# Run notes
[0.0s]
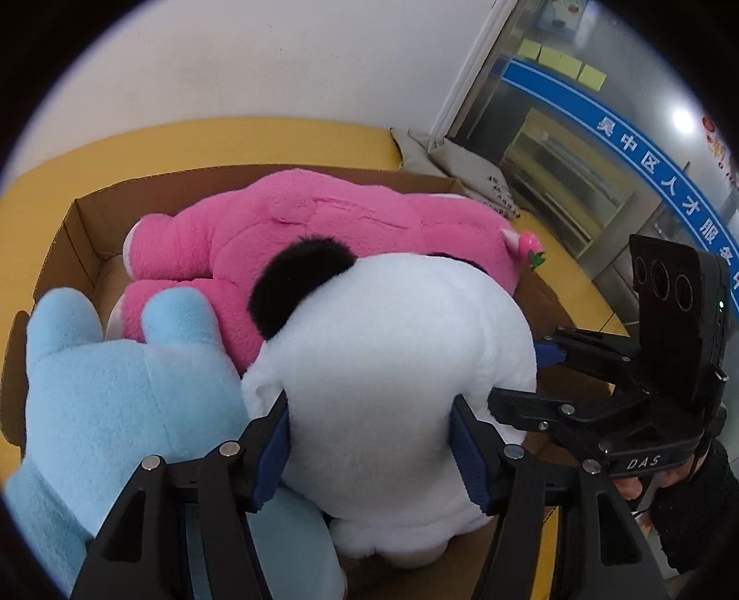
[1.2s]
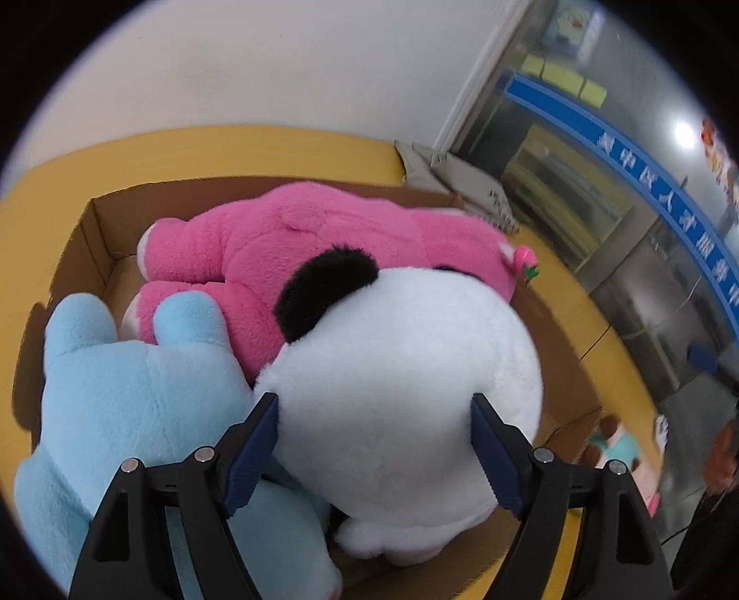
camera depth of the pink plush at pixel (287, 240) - 6.4 inches
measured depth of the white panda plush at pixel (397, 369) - 4.1 inches
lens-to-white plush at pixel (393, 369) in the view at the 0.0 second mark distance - 4.0 inches
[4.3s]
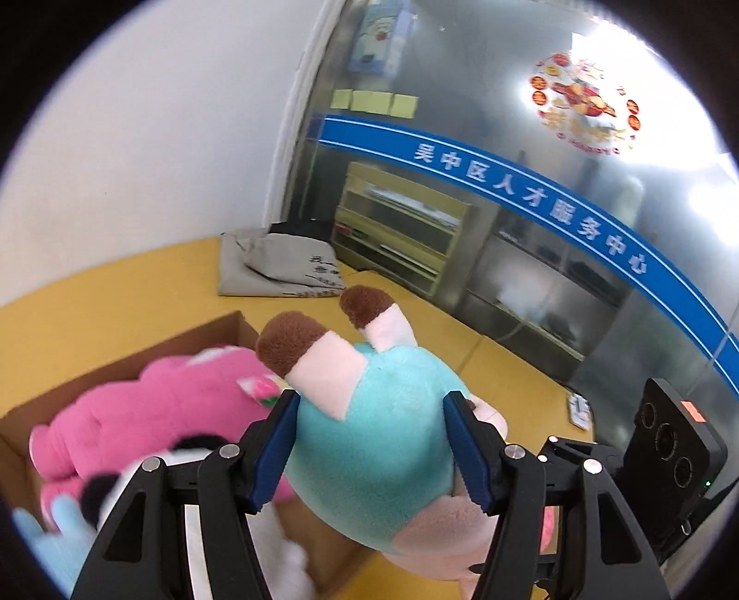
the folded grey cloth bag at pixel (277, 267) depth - 24.4 inches
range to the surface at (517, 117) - 20.2 inches
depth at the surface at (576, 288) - 23.6 inches
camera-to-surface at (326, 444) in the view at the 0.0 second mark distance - 4.1 inches
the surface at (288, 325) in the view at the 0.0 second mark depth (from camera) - 4.4 inches
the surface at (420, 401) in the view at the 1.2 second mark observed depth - 4.0 inches
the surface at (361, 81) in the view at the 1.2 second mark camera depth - 22.7 inches
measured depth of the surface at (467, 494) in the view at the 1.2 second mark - 4.1 inches
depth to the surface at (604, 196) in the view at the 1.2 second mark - 22.4 inches
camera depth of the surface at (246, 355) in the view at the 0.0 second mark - 6.2 inches
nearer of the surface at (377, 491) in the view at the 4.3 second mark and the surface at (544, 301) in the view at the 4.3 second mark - the surface at (377, 491) in the view at the 4.3 second mark
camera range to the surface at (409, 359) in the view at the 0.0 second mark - 4.0 inches
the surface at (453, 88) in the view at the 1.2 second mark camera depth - 27.2 inches
